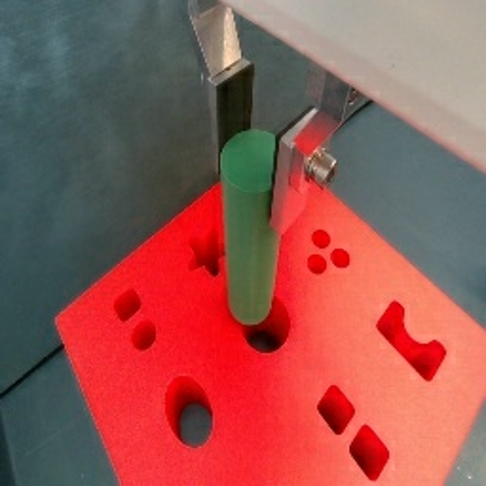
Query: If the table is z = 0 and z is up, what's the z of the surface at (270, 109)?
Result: ~4.6 cm
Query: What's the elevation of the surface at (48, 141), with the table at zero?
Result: ~9.5 cm
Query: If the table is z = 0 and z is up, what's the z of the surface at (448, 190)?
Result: ~0.0 cm
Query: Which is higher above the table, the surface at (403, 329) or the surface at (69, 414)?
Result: the surface at (403, 329)
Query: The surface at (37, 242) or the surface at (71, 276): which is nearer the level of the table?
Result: the surface at (71, 276)
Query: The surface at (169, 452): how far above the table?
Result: ~4.8 cm
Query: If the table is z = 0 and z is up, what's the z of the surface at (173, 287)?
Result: ~4.8 cm
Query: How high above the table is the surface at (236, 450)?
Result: ~4.9 cm
